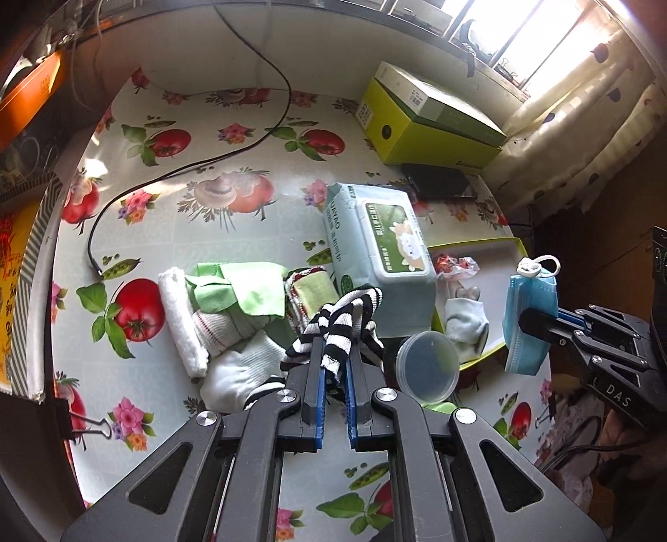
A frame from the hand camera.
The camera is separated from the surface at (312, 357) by 10.1 centimeters.
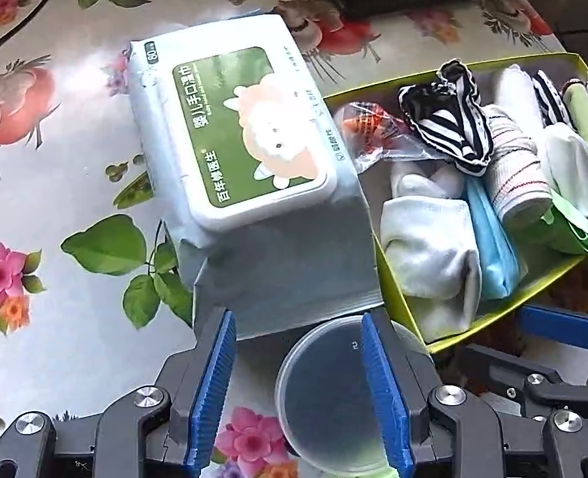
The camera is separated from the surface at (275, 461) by 19.8 centimeters.
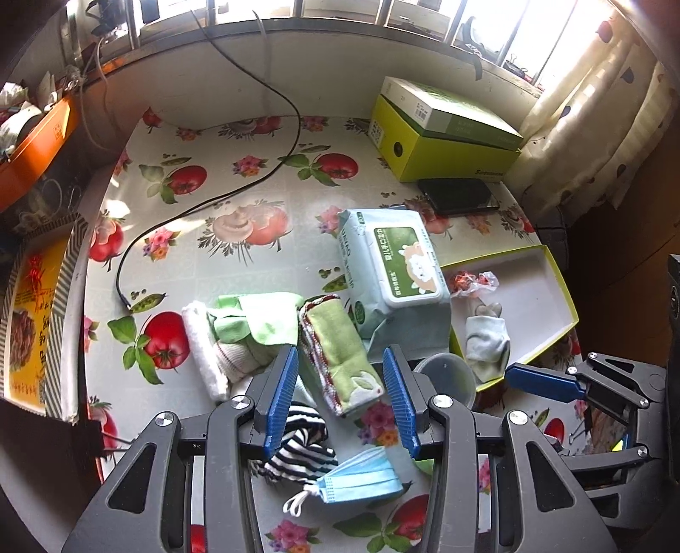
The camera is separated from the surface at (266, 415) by 7.3 centimeters.
